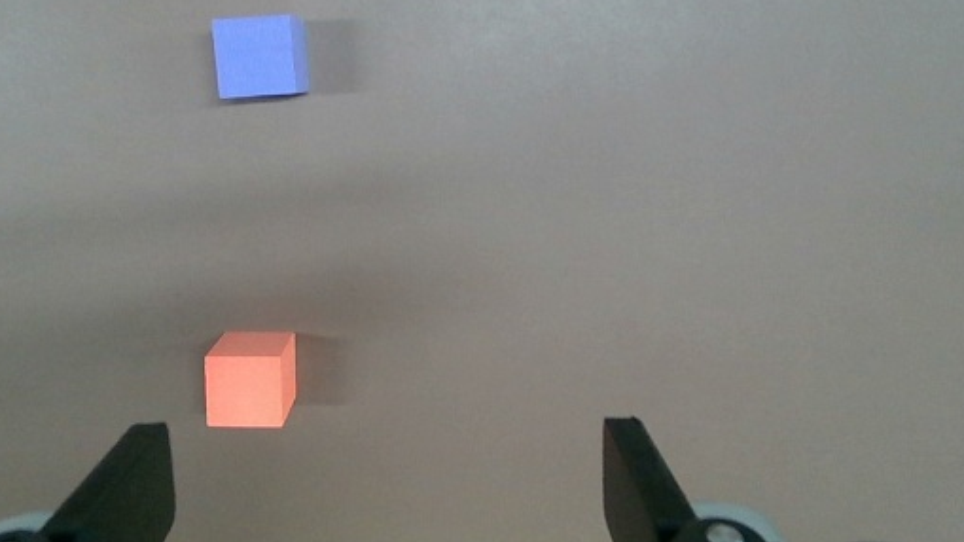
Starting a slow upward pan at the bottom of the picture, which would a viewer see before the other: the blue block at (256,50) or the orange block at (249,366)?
the orange block
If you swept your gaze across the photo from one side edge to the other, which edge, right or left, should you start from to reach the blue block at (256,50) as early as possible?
left
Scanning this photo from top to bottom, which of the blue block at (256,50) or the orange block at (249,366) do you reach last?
the orange block
